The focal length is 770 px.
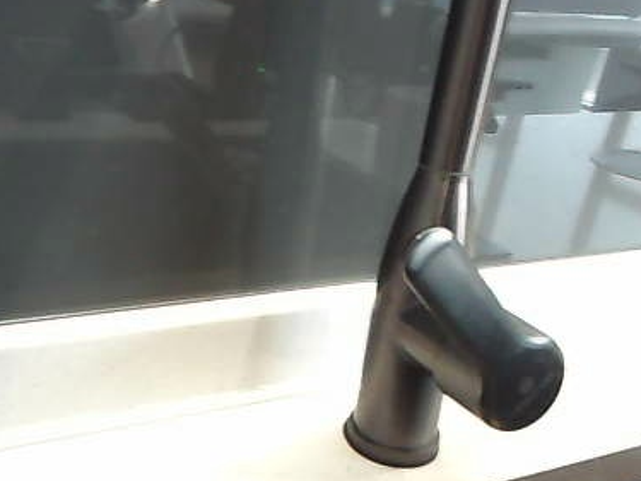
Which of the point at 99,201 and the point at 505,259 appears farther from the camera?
the point at 505,259

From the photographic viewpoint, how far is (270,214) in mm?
408

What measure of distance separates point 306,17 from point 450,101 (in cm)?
9.3

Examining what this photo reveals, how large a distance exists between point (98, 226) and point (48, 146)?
45 mm

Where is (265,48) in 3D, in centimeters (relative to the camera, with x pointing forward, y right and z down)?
(37.5, -2.6, -9.1)

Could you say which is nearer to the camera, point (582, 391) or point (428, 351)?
point (428, 351)

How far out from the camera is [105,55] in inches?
13.17

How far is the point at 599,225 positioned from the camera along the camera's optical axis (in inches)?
22.08

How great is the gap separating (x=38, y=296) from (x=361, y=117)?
191 millimetres

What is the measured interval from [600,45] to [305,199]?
219 millimetres

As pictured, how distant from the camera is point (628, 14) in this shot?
1.655 ft

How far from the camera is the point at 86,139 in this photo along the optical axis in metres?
0.34

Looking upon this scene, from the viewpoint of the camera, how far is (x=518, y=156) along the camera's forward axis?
49.7 centimetres

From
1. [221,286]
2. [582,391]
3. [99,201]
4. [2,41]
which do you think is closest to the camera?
[2,41]

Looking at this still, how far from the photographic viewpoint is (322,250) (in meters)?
0.43

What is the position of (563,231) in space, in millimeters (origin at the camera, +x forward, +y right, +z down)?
(543, 163, -5)

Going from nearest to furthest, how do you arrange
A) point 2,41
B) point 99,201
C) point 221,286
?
point 2,41 → point 99,201 → point 221,286

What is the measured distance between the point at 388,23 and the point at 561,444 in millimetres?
239

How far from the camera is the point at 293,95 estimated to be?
39.2 cm

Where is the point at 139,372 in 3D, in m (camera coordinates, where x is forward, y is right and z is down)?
(0.376, -0.090, 0.065)

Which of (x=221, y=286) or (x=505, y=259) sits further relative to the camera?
(x=505, y=259)

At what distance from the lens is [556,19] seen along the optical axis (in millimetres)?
474

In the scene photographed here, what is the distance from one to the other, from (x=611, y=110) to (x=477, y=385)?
28.5 cm
